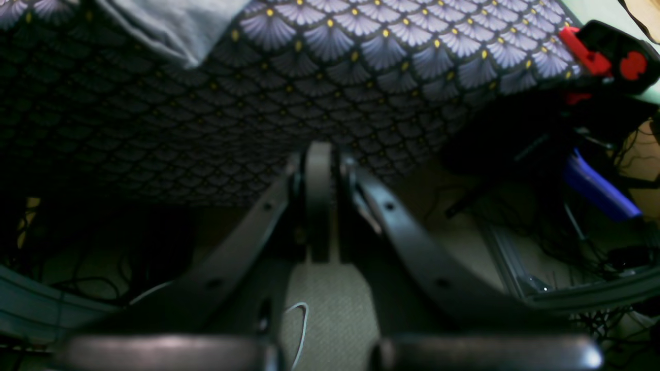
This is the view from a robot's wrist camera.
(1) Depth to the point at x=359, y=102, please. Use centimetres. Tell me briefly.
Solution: Looks like 23.4 cm.
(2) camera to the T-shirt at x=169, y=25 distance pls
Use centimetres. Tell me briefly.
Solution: Maybe 14.9 cm.
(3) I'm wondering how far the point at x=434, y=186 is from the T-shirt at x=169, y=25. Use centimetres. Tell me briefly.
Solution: Best guess: 108.0 cm.
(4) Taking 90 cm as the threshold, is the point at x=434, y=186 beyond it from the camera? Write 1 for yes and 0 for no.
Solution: 1
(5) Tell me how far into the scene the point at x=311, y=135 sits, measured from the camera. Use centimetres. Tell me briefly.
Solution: Around 31.4 cm.
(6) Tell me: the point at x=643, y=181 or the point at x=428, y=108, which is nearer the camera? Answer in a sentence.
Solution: Pretty sure it's the point at x=428, y=108.
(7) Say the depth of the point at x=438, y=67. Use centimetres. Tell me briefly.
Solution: Somewhere near 20.0 cm.
